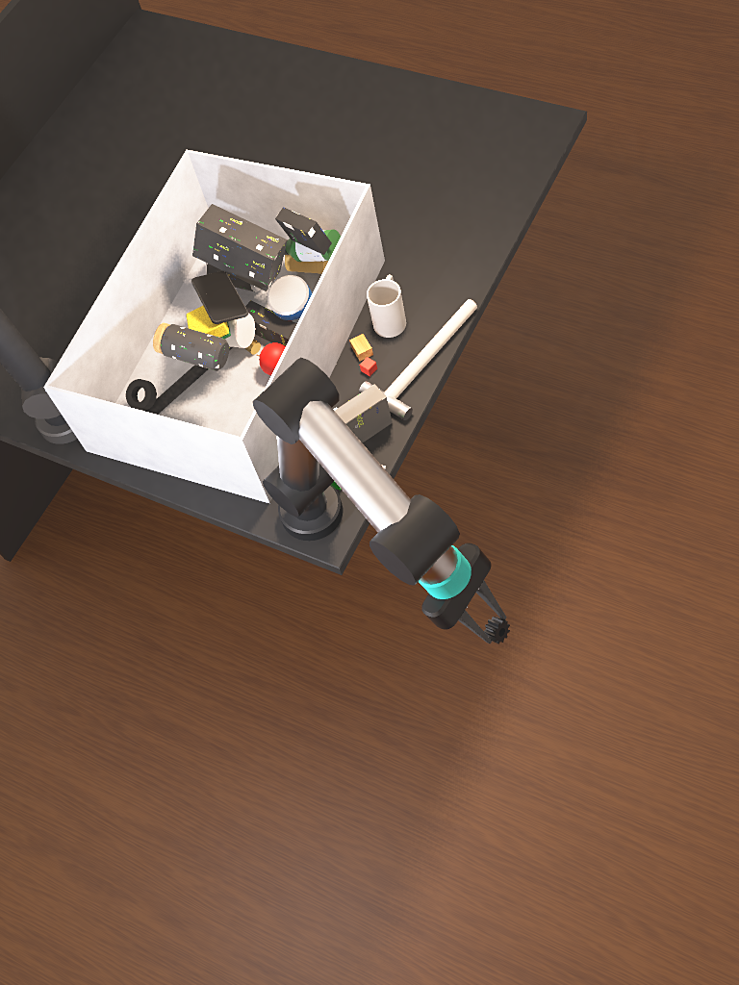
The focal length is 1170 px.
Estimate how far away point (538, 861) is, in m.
2.637
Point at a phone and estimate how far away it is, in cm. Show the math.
Location: (219, 297)
Edge pixels: (204, 305), (235, 289)
Span in pixels = √((235 − 204)² + (305 − 289)²) = 35 px
True span ≈ 7.0 cm
Depth = focal length × true span ÷ span in pixels = 1170 × 7.0 ÷ 35 = 234.0 cm
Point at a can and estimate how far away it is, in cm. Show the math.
Location: (289, 297)
Edge pixels: (278, 316), (298, 276)
Span in pixels = √((298 − 278)² + (316 − 276)²) = 45 px
True span ≈ 8.8 cm
Depth = focal length × true span ÷ span in pixels = 1170 × 8.8 ÷ 45 = 228.8 cm
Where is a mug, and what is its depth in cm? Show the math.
Location: (386, 307)
Edge pixels: (380, 280), (393, 336)
Span in pixels = √((393 − 380)² + (336 − 280)²) = 57 px
True span ≈ 11.3 cm
Depth = focal length × true span ÷ span in pixels = 1170 × 11.3 ÷ 57 = 231.9 cm
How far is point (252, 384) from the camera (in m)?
2.302
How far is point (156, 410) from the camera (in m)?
2.279
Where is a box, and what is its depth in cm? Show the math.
Location: (239, 247)
Edge pixels: (197, 227), (280, 267)
Span in pixels = √((280 − 197)² + (267 − 227)²) = 92 px
True span ≈ 17.4 cm
Depth = focal length × true span ÷ span in pixels = 1170 × 17.4 ÷ 92 = 221.3 cm
